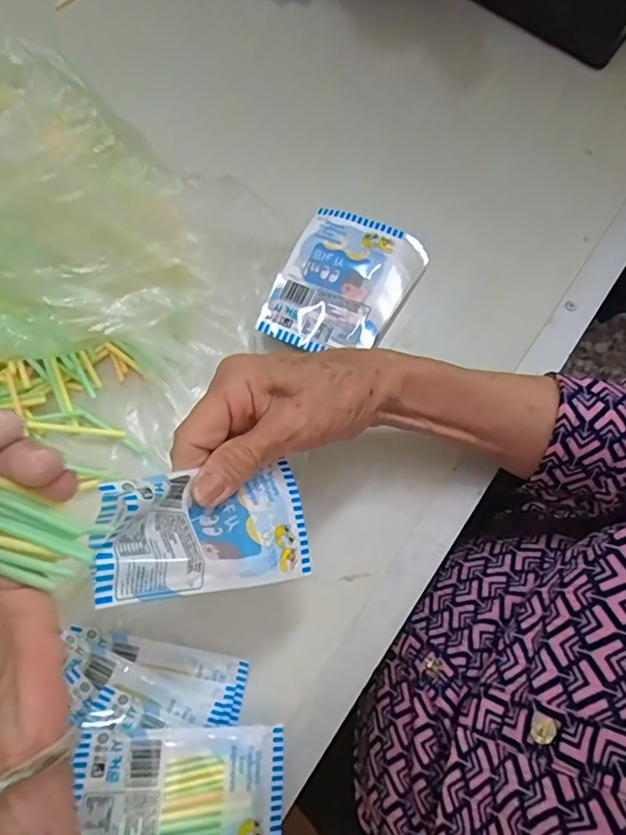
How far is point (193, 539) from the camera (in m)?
0.230
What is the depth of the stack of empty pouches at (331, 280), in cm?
36.4
